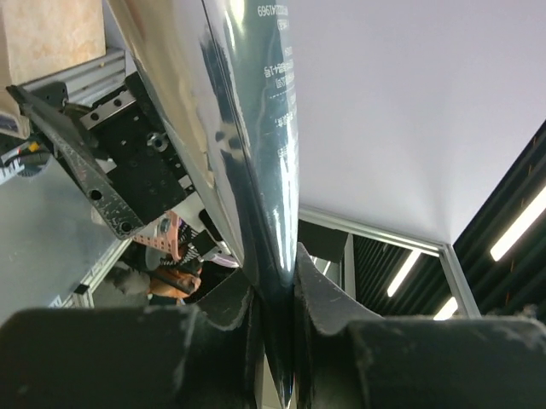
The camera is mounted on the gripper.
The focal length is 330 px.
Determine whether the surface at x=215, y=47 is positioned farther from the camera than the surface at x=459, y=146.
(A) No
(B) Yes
A

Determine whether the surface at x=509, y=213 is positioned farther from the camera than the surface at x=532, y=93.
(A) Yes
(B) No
A

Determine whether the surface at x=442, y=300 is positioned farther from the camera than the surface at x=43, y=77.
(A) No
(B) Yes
B

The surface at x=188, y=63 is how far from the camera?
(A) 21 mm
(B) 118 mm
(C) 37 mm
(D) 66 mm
D

